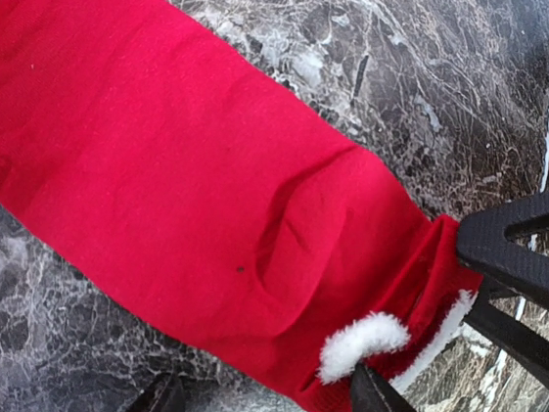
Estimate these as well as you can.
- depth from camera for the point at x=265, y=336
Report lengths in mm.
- Somewhere near 94 mm.
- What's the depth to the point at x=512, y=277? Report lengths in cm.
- Approximately 7.4 cm.
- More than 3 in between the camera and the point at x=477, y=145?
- yes
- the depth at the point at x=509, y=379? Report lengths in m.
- I'd estimate 0.134 m.
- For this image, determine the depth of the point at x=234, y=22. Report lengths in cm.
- It's about 9.6 cm away.
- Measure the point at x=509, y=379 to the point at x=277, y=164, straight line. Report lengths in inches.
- Looks like 6.6 in.
